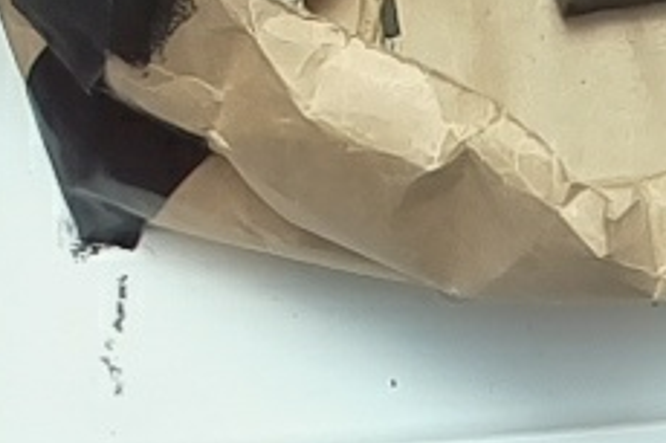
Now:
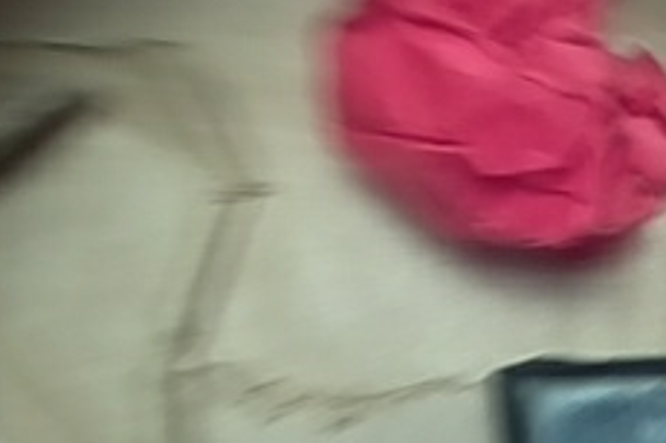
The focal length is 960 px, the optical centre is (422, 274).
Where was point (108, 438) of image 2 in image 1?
out of view
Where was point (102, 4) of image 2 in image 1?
out of view
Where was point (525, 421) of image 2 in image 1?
out of view
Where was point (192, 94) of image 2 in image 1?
out of view
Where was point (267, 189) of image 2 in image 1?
out of view
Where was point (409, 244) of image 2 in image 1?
out of view
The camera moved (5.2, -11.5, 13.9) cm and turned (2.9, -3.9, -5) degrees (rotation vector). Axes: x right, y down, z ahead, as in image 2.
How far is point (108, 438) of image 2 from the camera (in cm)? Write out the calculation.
In image 1: out of view, so can't triangulate
Depth ≈ 15.5 cm
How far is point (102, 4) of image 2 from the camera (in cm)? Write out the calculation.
In image 1: out of view, so can't triangulate
Depth ≈ 16.3 cm
